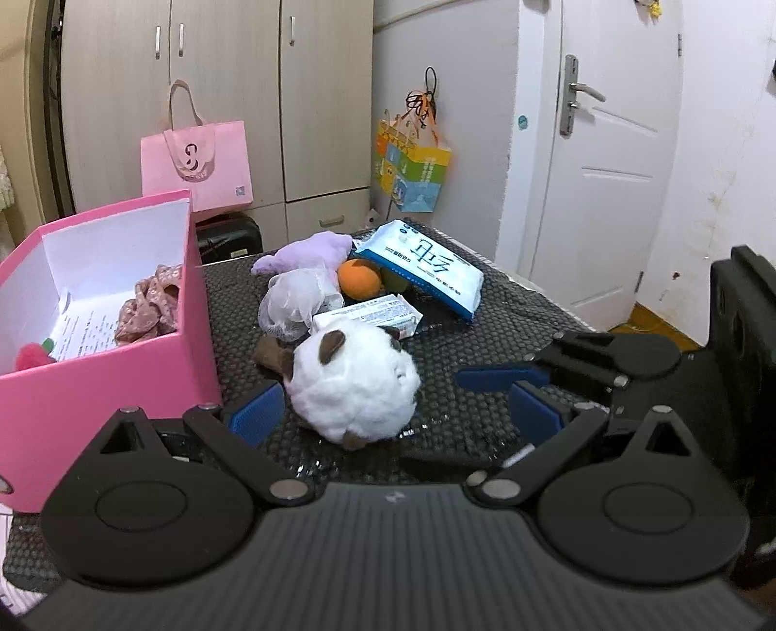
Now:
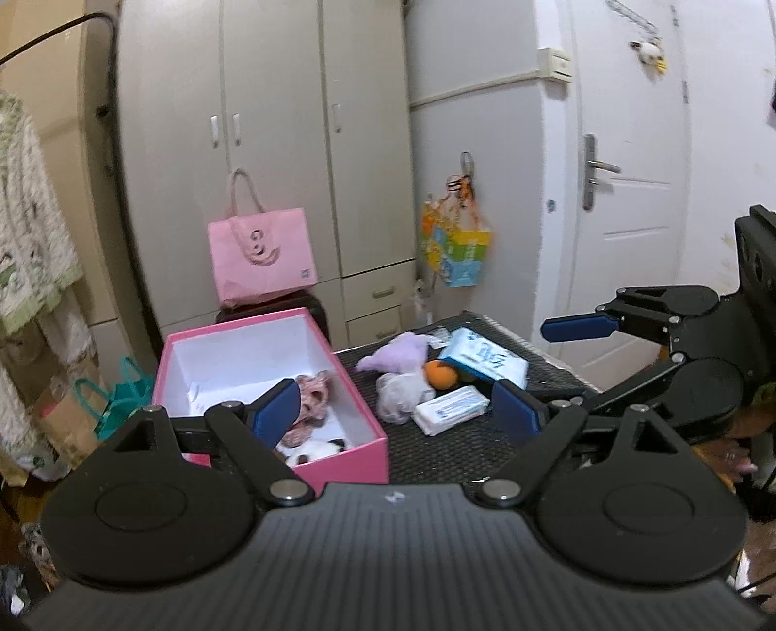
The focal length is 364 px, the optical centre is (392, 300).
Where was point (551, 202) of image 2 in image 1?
[523, 118]
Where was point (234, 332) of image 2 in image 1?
[103, 222]
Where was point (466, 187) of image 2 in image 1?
[427, 103]
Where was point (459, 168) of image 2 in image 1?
[422, 86]
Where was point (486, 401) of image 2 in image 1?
[418, 315]
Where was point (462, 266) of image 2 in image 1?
[417, 188]
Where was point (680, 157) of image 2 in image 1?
[669, 108]
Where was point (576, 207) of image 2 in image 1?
[552, 132]
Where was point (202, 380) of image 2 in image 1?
[73, 286]
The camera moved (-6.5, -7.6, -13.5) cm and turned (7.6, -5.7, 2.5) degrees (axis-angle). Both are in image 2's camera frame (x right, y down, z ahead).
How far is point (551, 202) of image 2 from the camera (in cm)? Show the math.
Same point in image 1: (523, 118)
Lens distortion: too large to triangulate
Depth by eye: about 87.8 cm
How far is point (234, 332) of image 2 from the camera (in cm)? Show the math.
Same point in image 1: (103, 222)
Lens distortion: too large to triangulate
Depth by eye: about 46.9 cm
